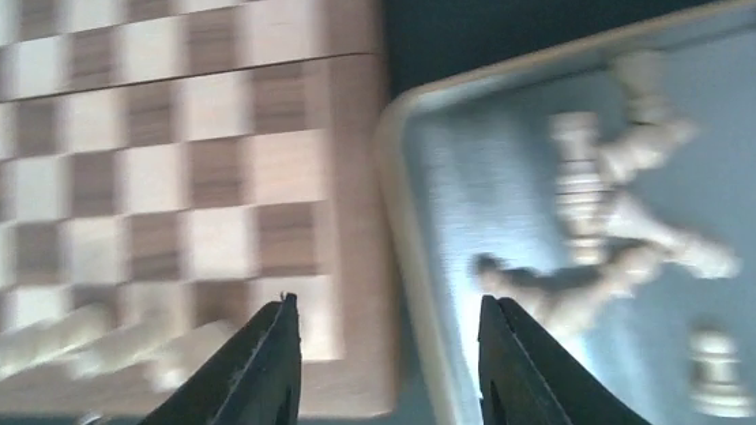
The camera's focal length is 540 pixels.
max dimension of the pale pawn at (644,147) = 3.7 centimetres.
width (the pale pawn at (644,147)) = 1.7 centimetres.
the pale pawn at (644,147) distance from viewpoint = 19.6 centimetres.
